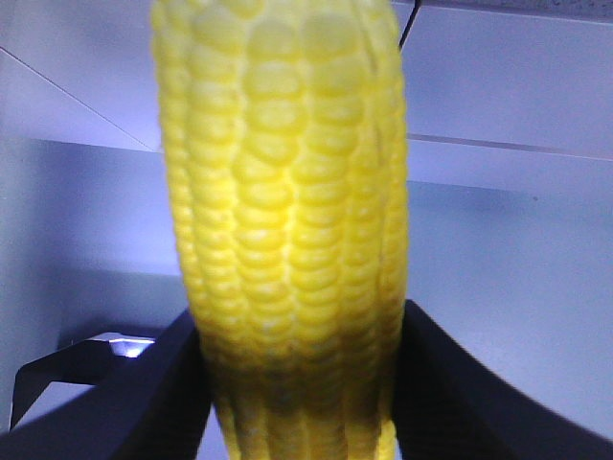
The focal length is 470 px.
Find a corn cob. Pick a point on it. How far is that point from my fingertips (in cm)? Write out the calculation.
Where the fingertips would meet: pixel (306, 332), depth ~ 12.0 cm
Corn cob: pixel (282, 91), depth ~ 6.9 cm
Forward = object depth - fingertip depth = 6.9 - 12.0 = -5.1 cm
Right of the fingertips ~ -0.4 cm
Down from the fingertips ~ -4.8 cm
Distance = sqrt(forward**2 + right**2 + down**2) = sqrt((-5.1)**2 + (-0.4)**2 + (-4.8)**2) = 7.0 cm
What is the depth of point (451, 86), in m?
0.446
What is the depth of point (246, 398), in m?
0.090
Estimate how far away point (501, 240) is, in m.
1.013
